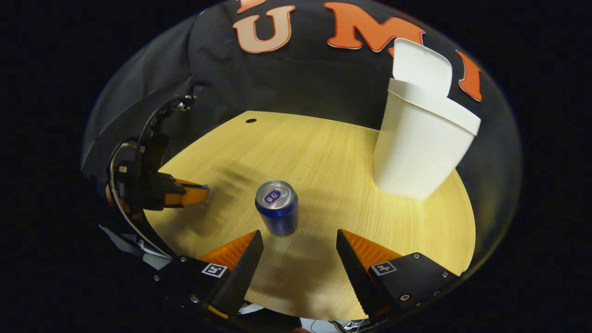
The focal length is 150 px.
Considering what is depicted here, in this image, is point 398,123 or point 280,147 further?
point 280,147

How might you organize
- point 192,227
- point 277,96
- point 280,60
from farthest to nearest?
point 277,96, point 280,60, point 192,227

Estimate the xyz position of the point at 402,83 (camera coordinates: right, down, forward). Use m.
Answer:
(0.178, -0.166, 0.158)

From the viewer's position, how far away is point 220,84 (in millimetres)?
492

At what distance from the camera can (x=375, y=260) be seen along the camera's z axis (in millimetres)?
78

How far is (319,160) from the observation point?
0.39 m

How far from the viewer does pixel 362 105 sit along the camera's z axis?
0.46m

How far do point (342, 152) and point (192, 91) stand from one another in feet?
2.47

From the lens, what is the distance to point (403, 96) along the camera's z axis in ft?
0.53

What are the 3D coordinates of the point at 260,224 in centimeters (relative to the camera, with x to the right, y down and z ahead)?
(-6.9, 11.7, 25.7)

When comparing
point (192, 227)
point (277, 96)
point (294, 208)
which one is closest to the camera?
point (294, 208)

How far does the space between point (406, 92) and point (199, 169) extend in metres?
0.53

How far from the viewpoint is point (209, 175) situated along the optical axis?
0.35 metres

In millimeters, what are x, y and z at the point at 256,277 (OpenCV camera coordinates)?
(-67, 203, 176)

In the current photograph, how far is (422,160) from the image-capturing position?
0.673 ft

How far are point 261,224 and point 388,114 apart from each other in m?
0.38

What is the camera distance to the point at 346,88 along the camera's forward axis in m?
0.43

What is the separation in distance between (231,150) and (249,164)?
0.356 feet

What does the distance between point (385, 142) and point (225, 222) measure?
1.279 feet

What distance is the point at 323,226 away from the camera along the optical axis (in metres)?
0.25

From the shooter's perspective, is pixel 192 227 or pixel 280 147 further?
pixel 280 147

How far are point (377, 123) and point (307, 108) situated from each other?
11.54 inches
